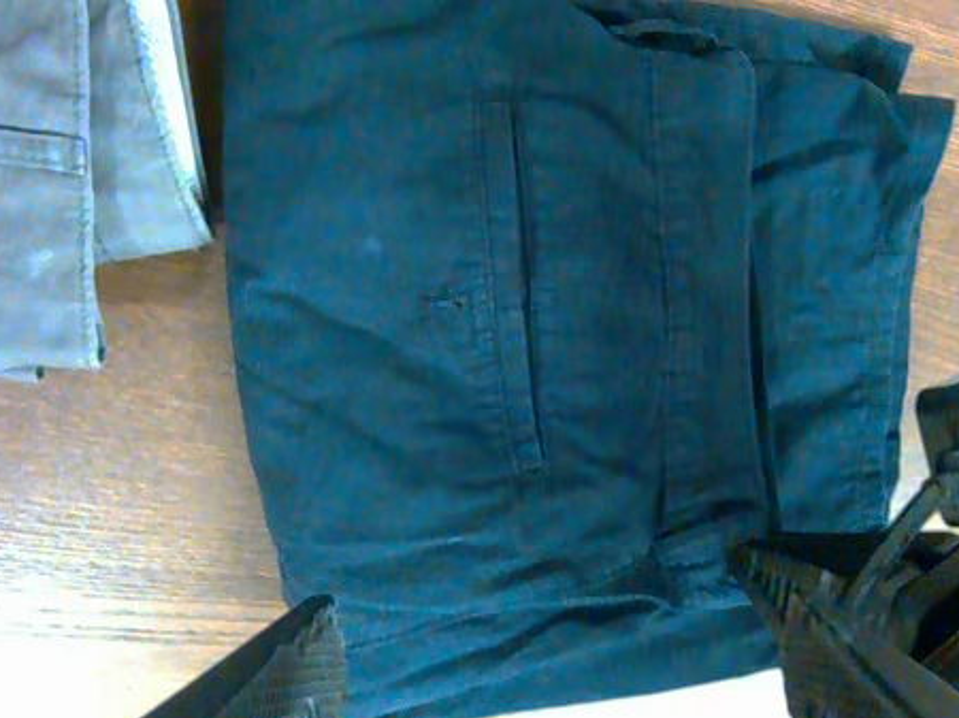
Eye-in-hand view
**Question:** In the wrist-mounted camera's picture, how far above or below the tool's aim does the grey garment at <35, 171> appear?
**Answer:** Up: 37 millimetres

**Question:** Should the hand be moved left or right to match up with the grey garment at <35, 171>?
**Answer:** Left

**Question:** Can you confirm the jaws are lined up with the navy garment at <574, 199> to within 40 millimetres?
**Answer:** Yes

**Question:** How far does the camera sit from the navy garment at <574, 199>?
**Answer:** 273 millimetres

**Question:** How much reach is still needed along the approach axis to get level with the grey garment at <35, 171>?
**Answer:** 157 millimetres

